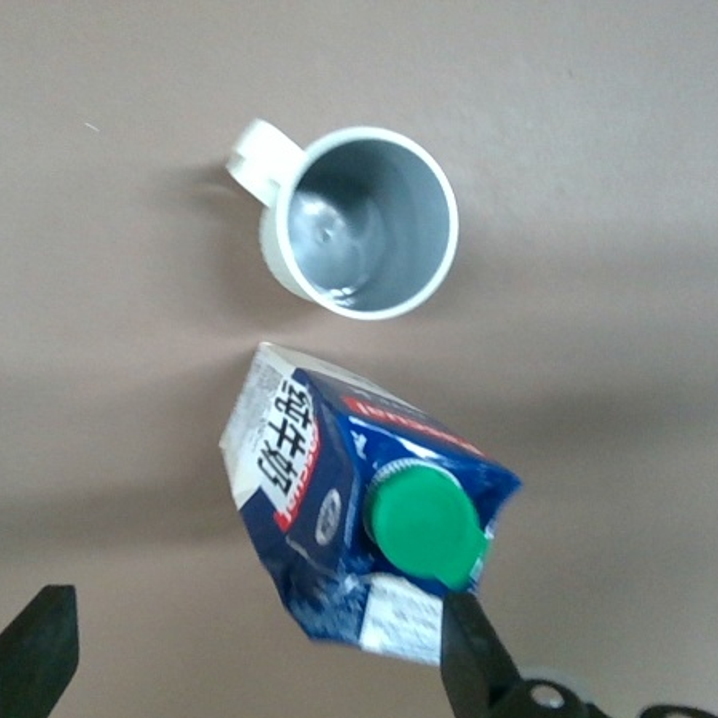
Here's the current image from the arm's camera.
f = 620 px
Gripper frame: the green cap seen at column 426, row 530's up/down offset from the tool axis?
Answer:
1.7 cm up.
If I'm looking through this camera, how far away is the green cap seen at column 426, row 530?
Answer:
19.0 cm.
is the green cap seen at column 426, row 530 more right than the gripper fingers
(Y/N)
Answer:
Y.
